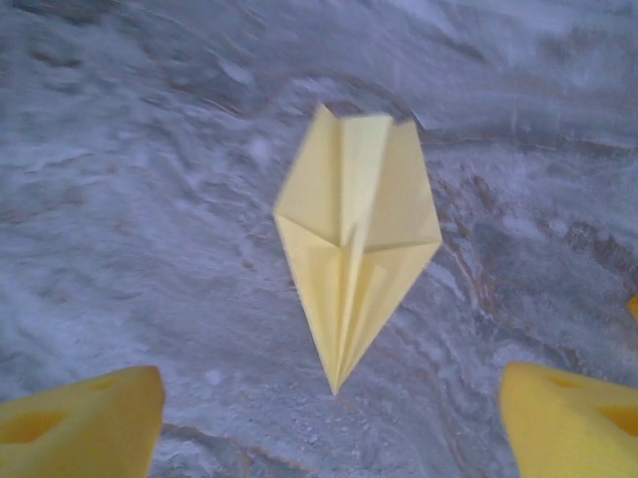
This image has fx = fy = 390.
### The paper plane seen at column 354, row 239 right of the gripper?
Yep

### After a 98 mm push forward along its pointing axis, is the end effector still shy of the paper plane seen at column 354, row 239?
Yep

